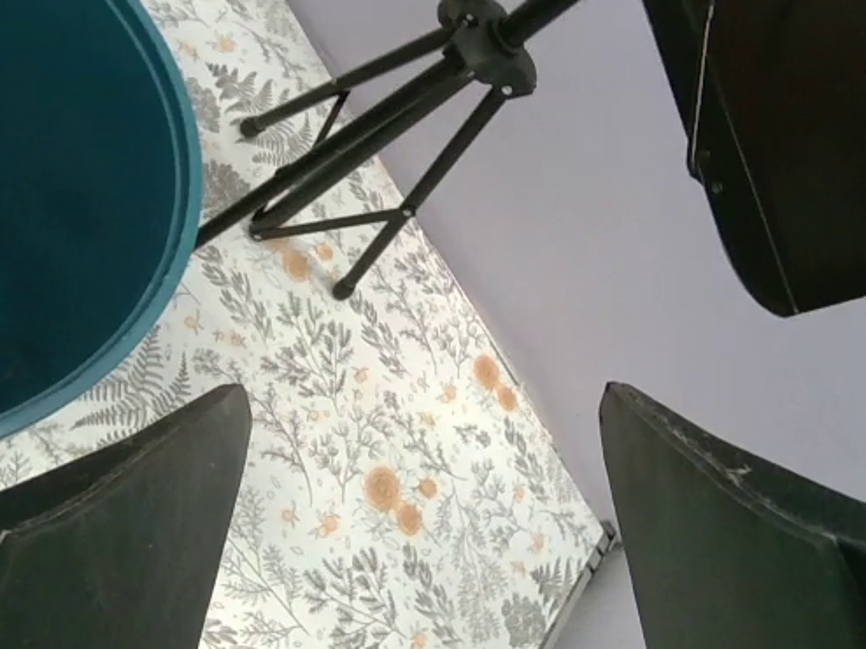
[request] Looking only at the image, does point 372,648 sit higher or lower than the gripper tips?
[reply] lower
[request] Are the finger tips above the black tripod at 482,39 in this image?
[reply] no
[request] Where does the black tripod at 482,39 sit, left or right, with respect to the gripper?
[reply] right
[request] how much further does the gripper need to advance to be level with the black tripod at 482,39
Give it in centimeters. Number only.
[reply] 29.3
